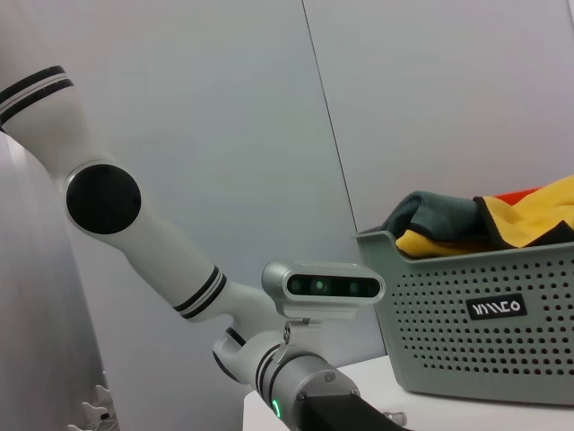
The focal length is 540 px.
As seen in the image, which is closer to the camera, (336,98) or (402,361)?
(402,361)

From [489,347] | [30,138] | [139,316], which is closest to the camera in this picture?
[30,138]

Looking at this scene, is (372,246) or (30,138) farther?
(372,246)

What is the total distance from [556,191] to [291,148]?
0.346m

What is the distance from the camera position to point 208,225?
2.505ft

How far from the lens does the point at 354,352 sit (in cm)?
78.7

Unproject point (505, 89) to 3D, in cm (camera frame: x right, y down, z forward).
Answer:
(31.1, -18.7, 80.2)

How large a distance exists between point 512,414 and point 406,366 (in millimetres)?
128

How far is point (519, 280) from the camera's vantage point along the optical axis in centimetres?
50.7

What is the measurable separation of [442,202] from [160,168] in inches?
15.13

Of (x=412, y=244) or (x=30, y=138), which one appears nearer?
(x=30, y=138)

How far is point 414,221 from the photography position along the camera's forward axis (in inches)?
22.98

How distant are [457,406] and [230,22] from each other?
1.867ft

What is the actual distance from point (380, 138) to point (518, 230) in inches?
10.66

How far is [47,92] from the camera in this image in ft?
1.345

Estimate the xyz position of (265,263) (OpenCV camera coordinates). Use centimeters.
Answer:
(-4.0, 6.6, 77.5)

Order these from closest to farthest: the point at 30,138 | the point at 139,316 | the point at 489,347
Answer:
the point at 30,138 → the point at 489,347 → the point at 139,316

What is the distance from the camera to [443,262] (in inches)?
21.65

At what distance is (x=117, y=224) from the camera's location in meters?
0.432

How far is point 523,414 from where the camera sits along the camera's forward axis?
52.2 cm

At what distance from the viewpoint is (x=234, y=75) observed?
765mm

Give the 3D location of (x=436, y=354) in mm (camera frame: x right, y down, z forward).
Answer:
(154, 148, 589)

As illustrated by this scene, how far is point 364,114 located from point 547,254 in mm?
370
